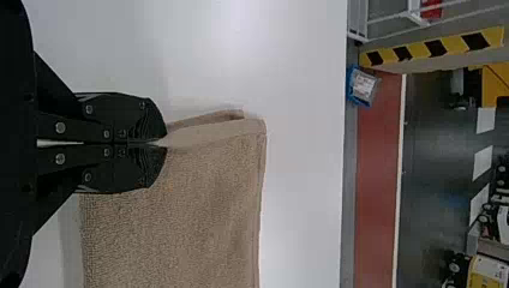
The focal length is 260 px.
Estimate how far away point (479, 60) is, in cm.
180.0
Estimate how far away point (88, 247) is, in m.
0.188
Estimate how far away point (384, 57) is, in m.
1.813
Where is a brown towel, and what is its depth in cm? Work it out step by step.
Pixel: (171, 233)
Endpoints: (81, 199), (259, 199)
Span in the image = 259 - 81 = 178 px
Physical span ≈ 16.9 cm
Distance from the camera = focal length · physical span / span in the image = 260 · 16.9 / 178 = 24.7 cm
